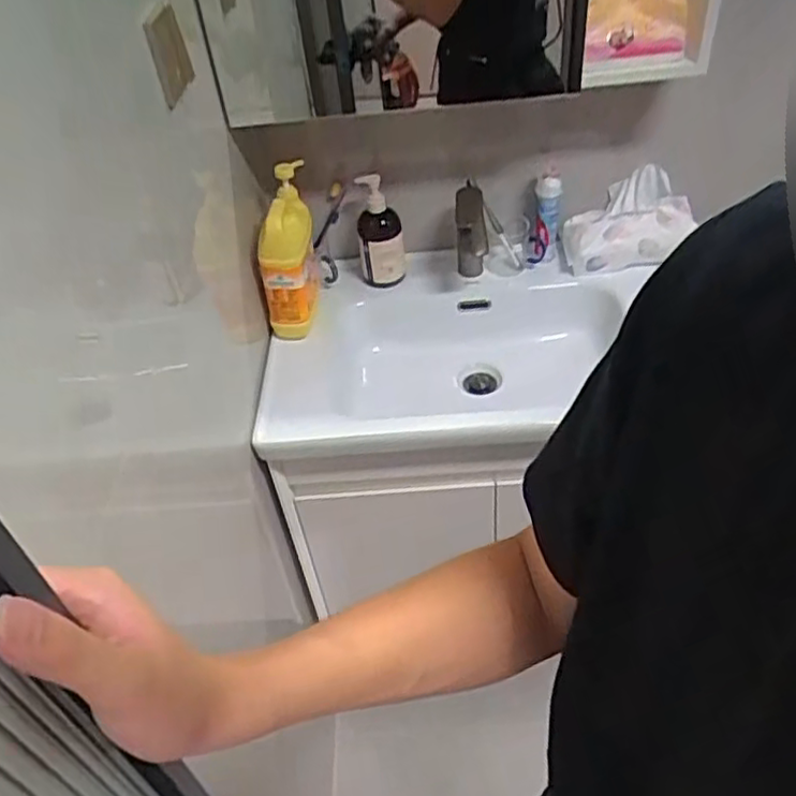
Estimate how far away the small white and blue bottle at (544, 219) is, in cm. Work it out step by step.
Opposite edges: (548, 173), (539, 263)
Real size ≈ 15.3 cm
Apparent size = √((548 - 539)² + (263 - 173)²) = 90 px
Focal length ≈ 710 px
Depth = focal length · real size / apparent size = 710 · 15.3 / 90 = 120.7 cm
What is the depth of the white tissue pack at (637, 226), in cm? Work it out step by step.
Opposite edges: (575, 275), (679, 195)
Real size ≈ 22.3 cm
Apparent size = √((679 - 575)² + (275 - 195)²) = 131 px
Depth = focal length · real size / apparent size = 710 · 22.3 / 131 = 120.9 cm
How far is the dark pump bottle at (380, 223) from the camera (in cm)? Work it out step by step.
Opposite edges: (372, 173), (386, 287)
Real size ≈ 19.2 cm
Apparent size = √((386 - 372)² + (287 - 173)²) = 115 px
Depth = focal length · real size / apparent size = 710 · 19.2 / 115 = 118.5 cm
